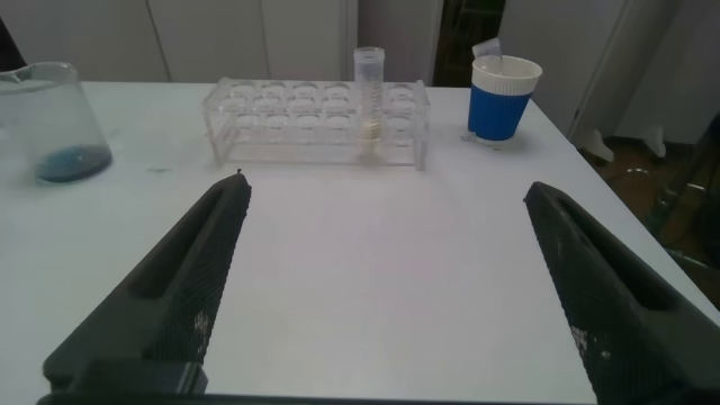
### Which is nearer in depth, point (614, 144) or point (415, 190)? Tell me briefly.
That's point (415, 190).

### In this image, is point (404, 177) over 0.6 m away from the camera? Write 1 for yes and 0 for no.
0

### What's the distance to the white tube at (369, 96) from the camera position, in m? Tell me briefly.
I'd say 0.377 m.

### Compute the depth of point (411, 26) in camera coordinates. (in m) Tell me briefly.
Approximately 1.145 m.

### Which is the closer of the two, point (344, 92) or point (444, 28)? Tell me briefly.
Should be point (344, 92).

